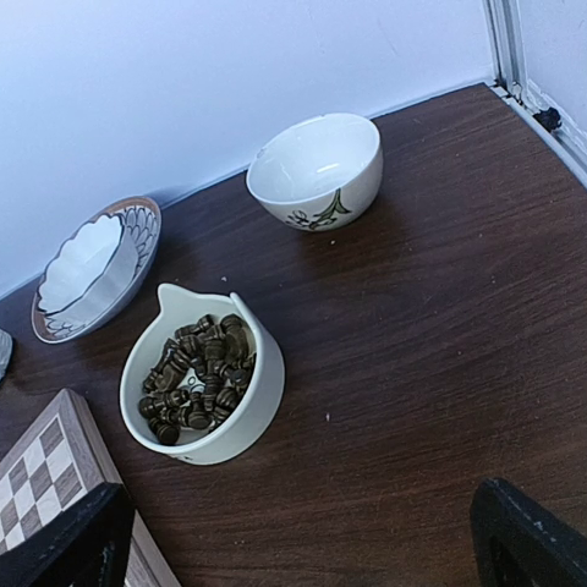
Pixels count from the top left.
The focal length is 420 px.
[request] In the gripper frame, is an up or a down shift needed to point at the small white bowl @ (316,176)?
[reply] up
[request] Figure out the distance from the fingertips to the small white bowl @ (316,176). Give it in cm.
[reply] approx. 32.4 cm
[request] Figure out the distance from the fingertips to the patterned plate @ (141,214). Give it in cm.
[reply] approx. 41.7 cm
